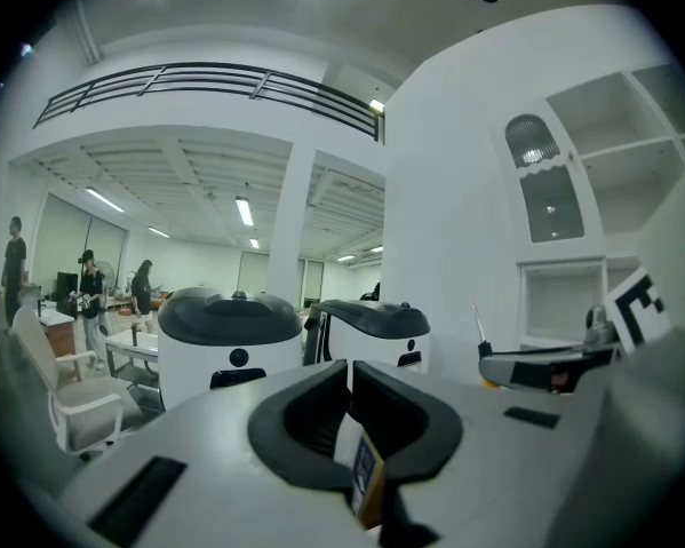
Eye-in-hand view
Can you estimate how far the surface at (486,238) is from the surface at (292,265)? 1.3 m
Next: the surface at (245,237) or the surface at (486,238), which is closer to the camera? the surface at (486,238)
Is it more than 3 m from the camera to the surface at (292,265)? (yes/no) no
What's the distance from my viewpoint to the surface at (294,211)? 1.3 m
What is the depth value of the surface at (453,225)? 0.9 m
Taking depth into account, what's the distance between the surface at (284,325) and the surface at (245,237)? 5.2 m
